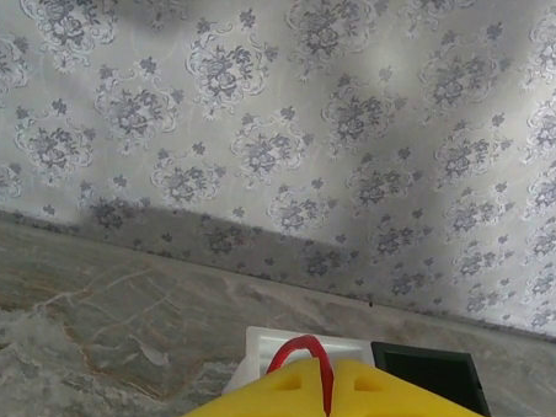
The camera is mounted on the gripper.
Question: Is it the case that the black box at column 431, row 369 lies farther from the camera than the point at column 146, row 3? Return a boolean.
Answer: True

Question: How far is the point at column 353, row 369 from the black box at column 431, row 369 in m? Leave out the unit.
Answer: 0.435

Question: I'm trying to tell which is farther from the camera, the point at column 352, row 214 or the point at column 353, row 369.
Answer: point at column 352, row 214

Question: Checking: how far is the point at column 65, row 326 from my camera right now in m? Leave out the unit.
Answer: 0.439

